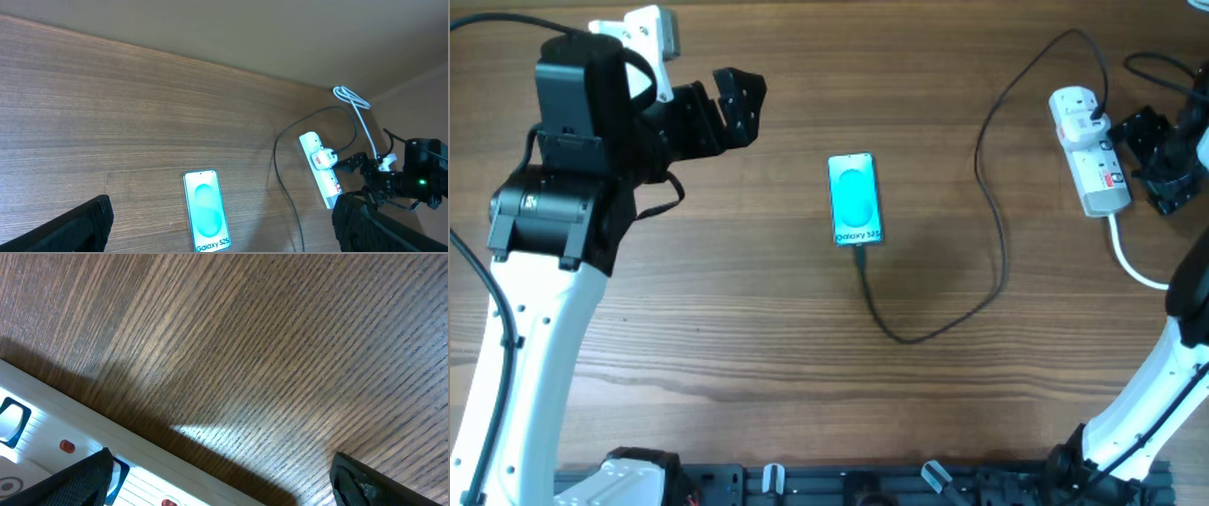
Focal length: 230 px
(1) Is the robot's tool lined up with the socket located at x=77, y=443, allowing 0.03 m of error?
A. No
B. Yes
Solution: A.
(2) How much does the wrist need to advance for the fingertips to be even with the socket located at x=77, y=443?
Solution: 0.013 m
